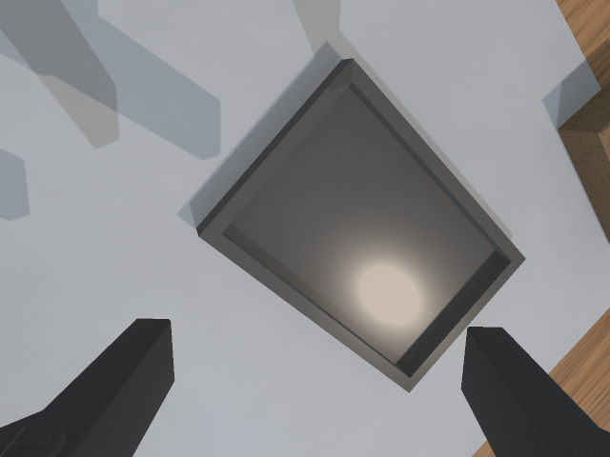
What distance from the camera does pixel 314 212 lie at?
183 millimetres

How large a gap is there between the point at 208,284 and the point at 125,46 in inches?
3.56

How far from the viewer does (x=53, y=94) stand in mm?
146

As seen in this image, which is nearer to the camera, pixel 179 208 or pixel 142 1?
pixel 142 1

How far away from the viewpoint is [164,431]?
0.193 m

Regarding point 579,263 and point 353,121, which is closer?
point 353,121

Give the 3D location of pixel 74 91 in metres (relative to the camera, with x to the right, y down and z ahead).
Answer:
(-0.075, -0.045, 0.148)

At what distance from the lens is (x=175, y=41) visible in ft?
0.502

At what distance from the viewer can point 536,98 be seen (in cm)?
20.5

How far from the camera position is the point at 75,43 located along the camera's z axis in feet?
0.474

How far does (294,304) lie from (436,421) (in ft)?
0.391

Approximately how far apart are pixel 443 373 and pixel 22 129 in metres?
0.214

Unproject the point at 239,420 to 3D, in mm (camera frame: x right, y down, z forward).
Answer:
(-29, 86, 203)

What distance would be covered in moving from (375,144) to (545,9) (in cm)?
9.6

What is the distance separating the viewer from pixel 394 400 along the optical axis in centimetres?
22.9

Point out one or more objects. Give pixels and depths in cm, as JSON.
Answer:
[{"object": "tray", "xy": [364, 229], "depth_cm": 19.3}]

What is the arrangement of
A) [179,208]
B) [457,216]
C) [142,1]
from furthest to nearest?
[457,216], [179,208], [142,1]

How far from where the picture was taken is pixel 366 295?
0.663 feet
